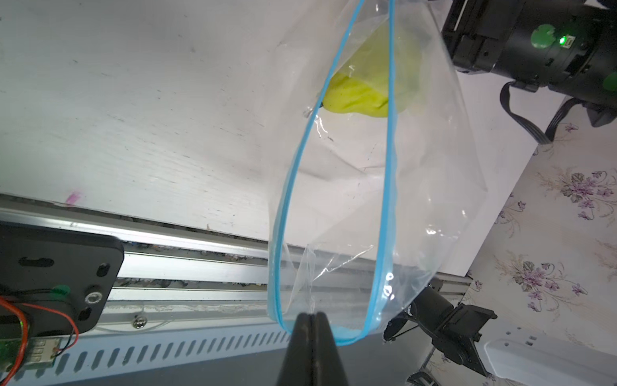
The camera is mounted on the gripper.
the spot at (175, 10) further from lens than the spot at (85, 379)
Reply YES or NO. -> NO
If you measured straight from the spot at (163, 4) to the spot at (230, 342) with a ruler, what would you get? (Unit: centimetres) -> approx. 30.0 cm
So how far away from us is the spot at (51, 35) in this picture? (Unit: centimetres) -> approx. 13.9 cm
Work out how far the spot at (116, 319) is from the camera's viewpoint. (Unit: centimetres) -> approx. 22.3 cm
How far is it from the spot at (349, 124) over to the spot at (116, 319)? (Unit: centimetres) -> approx. 26.0 cm
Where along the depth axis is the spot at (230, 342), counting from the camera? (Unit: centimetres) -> approx. 30.7 cm
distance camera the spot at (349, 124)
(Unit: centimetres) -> approx. 27.8 cm
